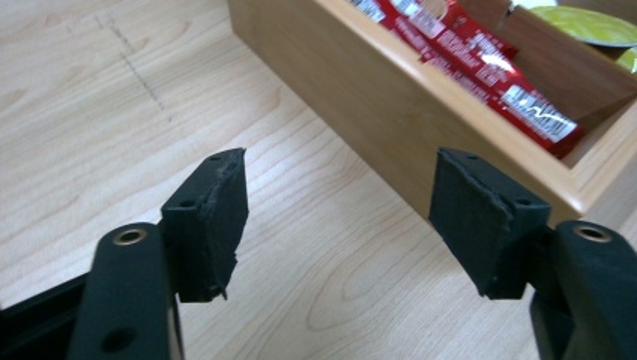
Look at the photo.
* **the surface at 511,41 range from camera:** 16.6 centimetres
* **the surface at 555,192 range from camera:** 10.8 centimetres
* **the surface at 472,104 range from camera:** 12.4 centimetres
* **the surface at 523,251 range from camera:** 7.4 centimetres
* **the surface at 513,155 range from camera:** 11.4 centimetres
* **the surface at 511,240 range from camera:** 7.3 centimetres
